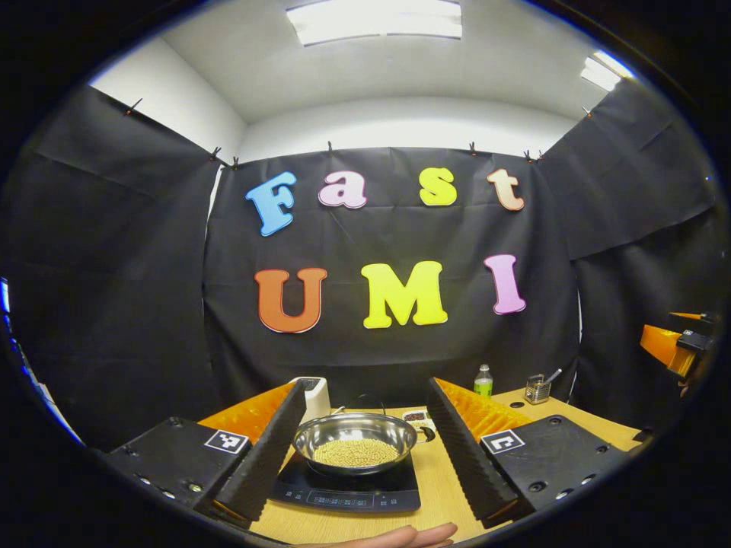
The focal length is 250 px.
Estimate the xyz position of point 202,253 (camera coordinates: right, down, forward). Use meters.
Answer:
(-0.782, -0.113, 0.978)

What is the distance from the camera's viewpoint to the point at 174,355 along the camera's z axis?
2.270 ft

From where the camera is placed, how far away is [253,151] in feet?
5.258

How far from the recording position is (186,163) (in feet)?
2.896

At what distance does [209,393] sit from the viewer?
0.768 metres

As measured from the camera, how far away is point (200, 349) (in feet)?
2.695

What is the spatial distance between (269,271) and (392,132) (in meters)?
1.386

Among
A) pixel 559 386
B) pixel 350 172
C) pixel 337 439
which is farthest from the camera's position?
pixel 350 172

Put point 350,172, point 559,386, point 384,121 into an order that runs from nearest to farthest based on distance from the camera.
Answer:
1. point 559,386
2. point 350,172
3. point 384,121

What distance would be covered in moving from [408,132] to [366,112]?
491 millimetres

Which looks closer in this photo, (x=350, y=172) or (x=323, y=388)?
(x=323, y=388)

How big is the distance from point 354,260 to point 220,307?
64.4cm

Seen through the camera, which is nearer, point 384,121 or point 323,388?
point 323,388

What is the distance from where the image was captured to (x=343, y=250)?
101.9 cm

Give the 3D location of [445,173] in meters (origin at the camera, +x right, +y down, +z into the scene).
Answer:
(0.398, -0.577, 1.077)

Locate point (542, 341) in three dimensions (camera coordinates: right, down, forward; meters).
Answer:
(0.735, 0.317, 0.780)

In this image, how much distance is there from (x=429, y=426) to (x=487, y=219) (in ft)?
3.214

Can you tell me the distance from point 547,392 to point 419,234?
876 mm

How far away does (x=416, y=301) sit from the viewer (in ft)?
3.133

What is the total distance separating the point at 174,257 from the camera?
814 millimetres

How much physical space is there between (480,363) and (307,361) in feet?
2.275

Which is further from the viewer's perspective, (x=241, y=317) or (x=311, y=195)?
(x=311, y=195)

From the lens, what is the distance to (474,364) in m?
0.836
